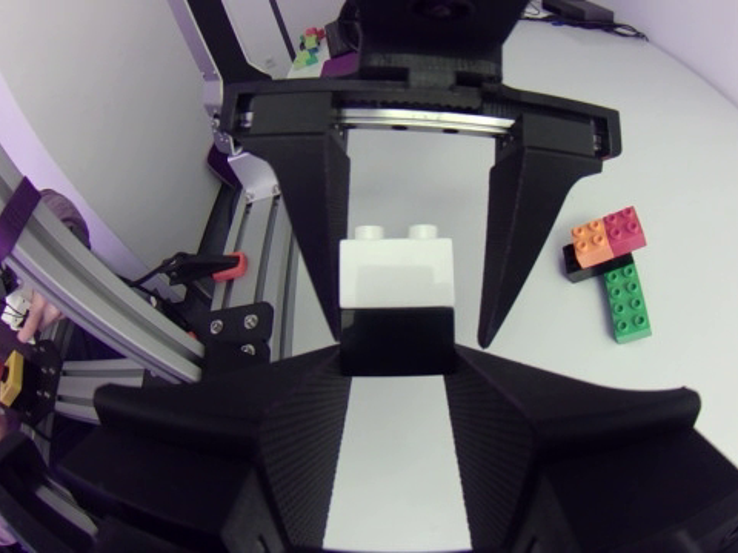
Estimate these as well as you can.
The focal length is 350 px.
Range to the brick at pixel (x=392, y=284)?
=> 11.0 centimetres
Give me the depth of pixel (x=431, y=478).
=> 22.9 centimetres
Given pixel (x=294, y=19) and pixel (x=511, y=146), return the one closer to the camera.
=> pixel (x=511, y=146)
